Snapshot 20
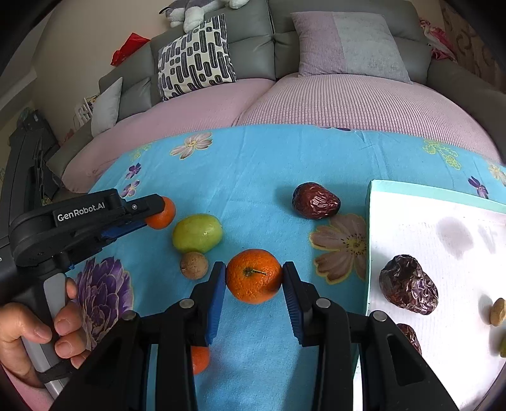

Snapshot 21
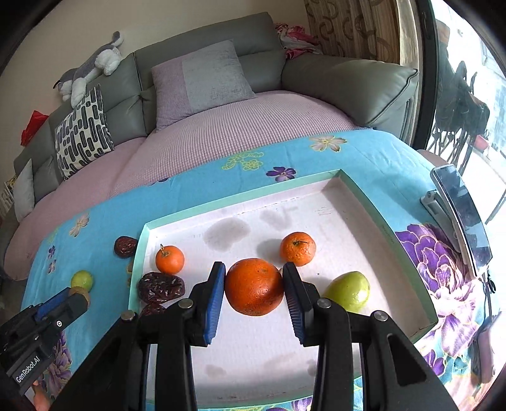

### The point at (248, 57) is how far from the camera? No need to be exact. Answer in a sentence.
I'd estimate 28 inches.

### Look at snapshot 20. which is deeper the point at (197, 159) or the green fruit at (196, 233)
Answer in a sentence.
I think the point at (197, 159).

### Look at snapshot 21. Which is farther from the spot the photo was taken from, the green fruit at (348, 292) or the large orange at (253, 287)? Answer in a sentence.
It's the green fruit.

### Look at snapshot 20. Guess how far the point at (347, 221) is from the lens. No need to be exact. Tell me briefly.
Estimated at 7 inches.

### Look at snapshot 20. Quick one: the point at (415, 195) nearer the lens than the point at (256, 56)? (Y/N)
Y.

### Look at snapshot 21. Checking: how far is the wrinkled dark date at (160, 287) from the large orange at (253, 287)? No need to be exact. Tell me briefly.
Best guess: 5 inches.

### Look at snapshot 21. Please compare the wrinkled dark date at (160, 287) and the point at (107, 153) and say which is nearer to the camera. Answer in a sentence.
The wrinkled dark date at (160, 287) sits closer.

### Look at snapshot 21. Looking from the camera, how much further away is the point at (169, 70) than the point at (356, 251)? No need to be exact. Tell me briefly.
16 inches behind.

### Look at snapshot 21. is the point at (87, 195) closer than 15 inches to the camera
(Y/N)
N.

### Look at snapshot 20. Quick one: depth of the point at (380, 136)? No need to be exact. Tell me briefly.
Around 9 inches.

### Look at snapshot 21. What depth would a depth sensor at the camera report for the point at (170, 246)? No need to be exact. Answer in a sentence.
That's 8 inches.

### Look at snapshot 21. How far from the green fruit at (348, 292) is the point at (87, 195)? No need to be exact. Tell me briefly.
approx 29 inches

